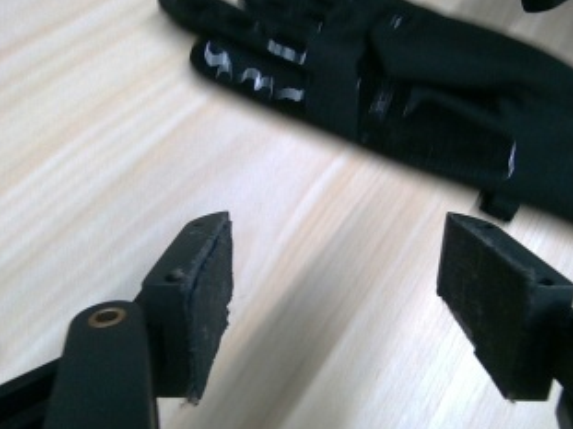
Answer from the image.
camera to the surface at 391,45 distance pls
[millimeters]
189 millimeters
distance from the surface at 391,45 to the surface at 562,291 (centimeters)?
15.6 centimeters
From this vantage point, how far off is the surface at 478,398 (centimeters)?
13.6 centimeters
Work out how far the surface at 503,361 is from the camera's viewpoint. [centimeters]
7.4 centimeters
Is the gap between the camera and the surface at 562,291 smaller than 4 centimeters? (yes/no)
No
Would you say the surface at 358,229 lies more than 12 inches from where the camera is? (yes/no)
No
